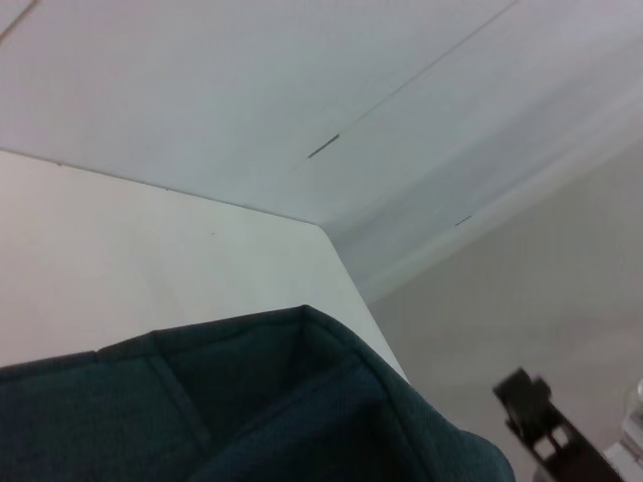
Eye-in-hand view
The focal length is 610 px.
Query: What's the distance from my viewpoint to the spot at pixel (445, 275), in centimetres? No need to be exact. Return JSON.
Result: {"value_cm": 149}
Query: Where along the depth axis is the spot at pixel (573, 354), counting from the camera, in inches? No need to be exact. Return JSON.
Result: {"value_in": 55}
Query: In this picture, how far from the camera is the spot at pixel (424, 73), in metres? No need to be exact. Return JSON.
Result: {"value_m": 0.61}
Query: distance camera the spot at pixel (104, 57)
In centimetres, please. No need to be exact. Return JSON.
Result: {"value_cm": 41}
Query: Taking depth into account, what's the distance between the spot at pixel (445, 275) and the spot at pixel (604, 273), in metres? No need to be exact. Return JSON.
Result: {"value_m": 0.34}
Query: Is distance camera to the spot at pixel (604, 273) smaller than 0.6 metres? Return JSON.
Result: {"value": false}
